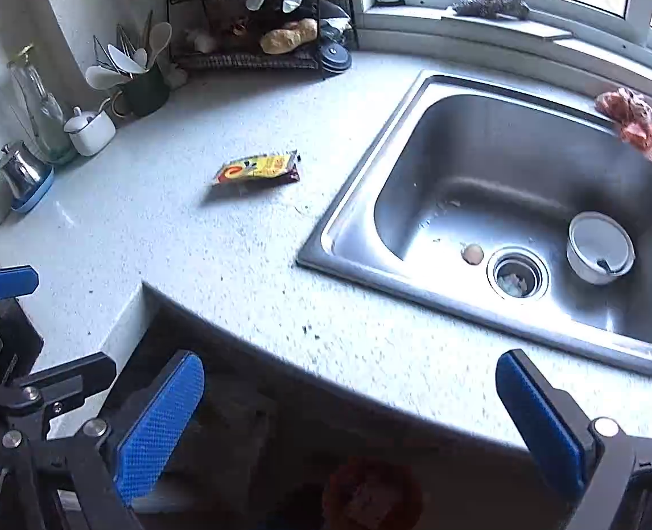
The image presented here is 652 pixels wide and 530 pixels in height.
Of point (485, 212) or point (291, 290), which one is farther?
point (485, 212)

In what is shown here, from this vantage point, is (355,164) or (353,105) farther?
(353,105)

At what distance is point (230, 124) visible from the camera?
480 millimetres

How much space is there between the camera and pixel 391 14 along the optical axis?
49.5cm

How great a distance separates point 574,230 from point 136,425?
569mm

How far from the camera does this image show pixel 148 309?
34.8cm

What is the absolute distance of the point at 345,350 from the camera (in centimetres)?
25.9

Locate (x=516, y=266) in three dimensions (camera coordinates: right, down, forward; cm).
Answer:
(30.4, 0.4, 49.4)

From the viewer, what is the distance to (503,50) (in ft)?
1.454

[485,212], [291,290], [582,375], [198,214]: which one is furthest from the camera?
[485,212]

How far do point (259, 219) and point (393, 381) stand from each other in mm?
211

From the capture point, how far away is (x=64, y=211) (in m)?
0.447

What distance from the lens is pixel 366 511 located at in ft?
2.278

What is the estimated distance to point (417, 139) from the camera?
17.37 inches

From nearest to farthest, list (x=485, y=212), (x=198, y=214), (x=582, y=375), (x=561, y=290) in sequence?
(x=582, y=375)
(x=198, y=214)
(x=561, y=290)
(x=485, y=212)

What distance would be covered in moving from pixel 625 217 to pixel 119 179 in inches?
31.91

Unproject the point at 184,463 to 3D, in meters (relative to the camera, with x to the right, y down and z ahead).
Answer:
(-0.336, 0.460, 0.660)

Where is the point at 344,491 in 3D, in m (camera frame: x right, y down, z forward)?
(0.035, 0.560, 0.722)

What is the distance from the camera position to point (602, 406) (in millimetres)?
186

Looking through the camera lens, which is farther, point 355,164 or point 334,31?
point 334,31

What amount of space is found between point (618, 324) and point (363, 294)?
0.410 m

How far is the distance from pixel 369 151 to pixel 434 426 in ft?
0.975

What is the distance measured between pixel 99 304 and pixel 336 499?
67.7 cm
